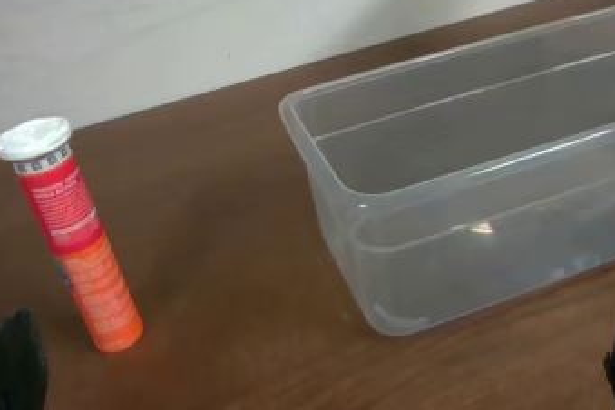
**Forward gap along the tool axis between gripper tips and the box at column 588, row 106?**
about 327 mm

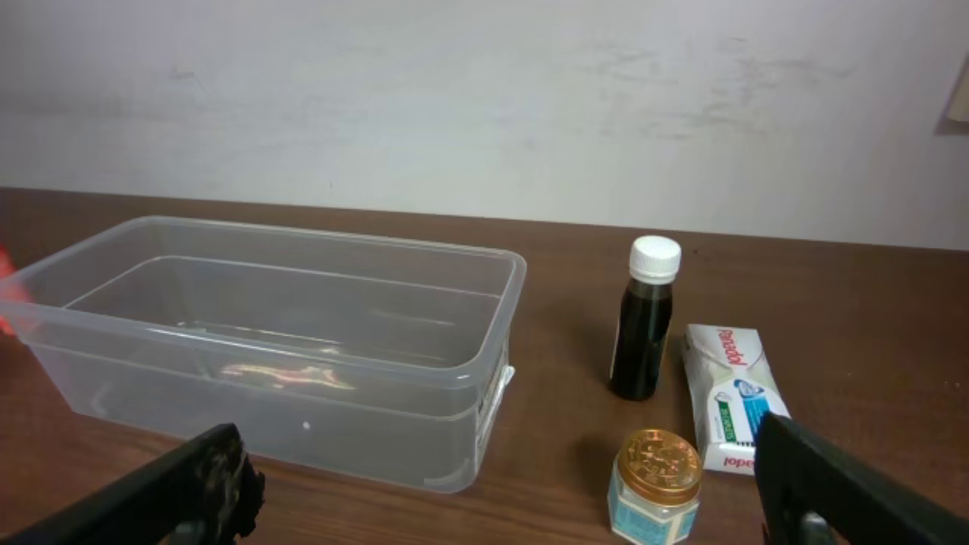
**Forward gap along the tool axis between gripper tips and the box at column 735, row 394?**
about 175 mm

